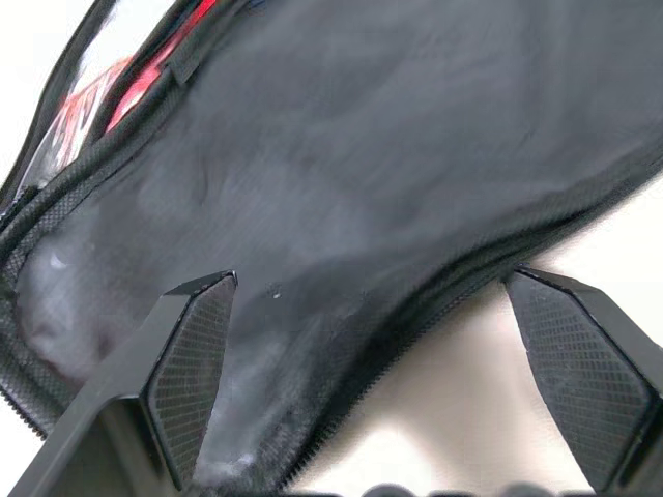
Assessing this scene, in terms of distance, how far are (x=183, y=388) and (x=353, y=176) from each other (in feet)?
0.306

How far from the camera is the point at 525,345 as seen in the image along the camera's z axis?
9.8cm

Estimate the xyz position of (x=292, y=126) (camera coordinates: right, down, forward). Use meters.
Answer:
(-0.013, -0.047, 0.159)

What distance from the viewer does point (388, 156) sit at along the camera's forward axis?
0.458 ft

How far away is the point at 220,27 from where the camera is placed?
17.6 cm

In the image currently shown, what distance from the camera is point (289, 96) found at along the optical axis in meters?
0.164

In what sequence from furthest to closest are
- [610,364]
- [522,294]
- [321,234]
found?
[321,234], [522,294], [610,364]

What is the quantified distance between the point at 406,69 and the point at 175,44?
10.6 centimetres

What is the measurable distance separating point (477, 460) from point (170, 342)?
86 millimetres

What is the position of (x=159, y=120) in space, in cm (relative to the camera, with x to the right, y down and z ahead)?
(-6.9, -5.3, 16.9)

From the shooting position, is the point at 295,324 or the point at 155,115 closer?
the point at 295,324

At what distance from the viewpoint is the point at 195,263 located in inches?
5.62

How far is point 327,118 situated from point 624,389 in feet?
0.415

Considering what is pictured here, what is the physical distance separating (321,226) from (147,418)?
87 millimetres

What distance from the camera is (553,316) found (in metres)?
0.085

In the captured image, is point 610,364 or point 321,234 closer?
point 610,364

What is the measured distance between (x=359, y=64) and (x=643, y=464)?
0.483 feet

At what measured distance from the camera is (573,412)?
3.09 inches

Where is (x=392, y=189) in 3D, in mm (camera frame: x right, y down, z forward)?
(22, -19, 134)

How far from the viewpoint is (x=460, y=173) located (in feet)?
0.426

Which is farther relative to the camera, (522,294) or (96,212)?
(96,212)

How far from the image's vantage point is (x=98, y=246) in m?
0.150

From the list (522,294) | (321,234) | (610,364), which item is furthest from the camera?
(321,234)
